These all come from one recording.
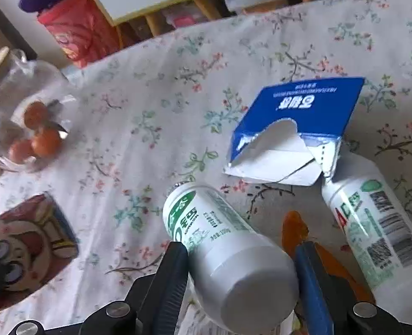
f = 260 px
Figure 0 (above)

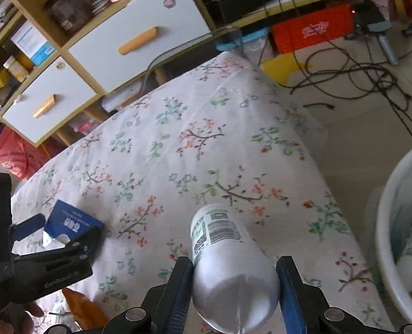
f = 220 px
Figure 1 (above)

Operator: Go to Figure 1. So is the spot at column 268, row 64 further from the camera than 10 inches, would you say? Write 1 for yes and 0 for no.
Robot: 1
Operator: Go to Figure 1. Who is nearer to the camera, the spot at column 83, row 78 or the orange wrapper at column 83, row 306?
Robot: the orange wrapper at column 83, row 306
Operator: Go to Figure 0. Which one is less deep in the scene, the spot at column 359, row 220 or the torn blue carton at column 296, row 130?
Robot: the spot at column 359, row 220
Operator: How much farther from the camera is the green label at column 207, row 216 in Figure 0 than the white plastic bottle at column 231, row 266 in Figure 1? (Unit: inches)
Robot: 1.1 inches
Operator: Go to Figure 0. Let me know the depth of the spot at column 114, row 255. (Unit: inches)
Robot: 8.6 inches
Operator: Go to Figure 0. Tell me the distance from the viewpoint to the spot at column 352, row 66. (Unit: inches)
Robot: 8.7 inches
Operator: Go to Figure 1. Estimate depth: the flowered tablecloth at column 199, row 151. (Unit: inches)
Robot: 10.2 inches
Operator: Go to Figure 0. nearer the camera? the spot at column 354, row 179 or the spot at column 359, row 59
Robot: the spot at column 354, row 179
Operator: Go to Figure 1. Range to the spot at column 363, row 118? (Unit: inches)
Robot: 21.1 inches
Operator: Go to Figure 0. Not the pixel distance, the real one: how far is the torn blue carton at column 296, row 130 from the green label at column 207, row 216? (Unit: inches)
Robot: 2.9 inches
